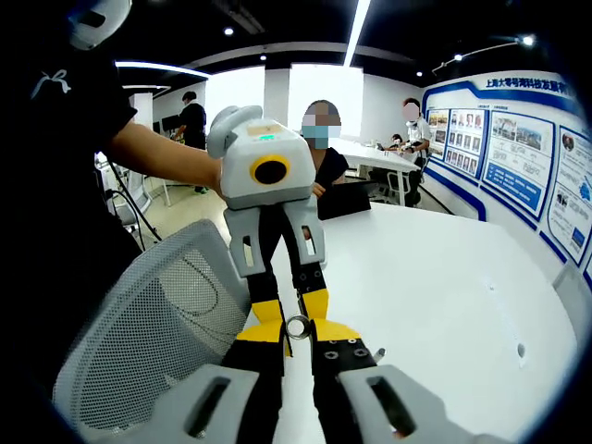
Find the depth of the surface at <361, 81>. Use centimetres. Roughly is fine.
About 335 centimetres

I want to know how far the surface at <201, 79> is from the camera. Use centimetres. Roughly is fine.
About 361 centimetres

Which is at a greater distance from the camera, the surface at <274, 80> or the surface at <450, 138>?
The surface at <274, 80>

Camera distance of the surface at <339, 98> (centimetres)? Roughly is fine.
About 366 centimetres

